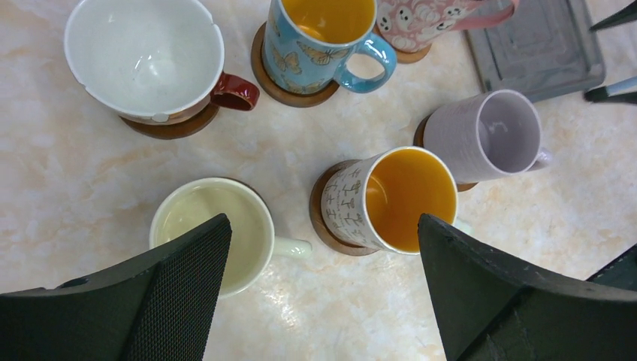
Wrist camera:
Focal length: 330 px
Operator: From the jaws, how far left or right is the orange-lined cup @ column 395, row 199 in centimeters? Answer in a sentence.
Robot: The TCP must translate sideways to align with the orange-lined cup @ column 395, row 199, by 7.7 centimetres to the right.
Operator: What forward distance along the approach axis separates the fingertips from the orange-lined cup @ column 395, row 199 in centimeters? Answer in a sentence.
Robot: Along the gripper's pointing direction, the orange-lined cup @ column 395, row 199 lies ahead of the fingertips by 13.0 centimetres.
